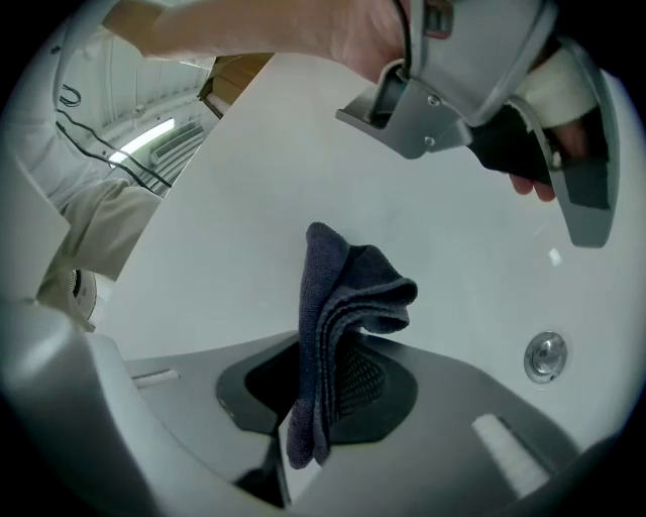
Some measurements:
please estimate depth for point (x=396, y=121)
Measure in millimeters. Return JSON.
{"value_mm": 64}
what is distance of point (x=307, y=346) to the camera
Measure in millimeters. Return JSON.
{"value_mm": 80}
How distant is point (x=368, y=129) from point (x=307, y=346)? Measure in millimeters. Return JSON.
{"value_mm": 136}
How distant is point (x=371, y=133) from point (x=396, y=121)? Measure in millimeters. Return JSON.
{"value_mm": 17}
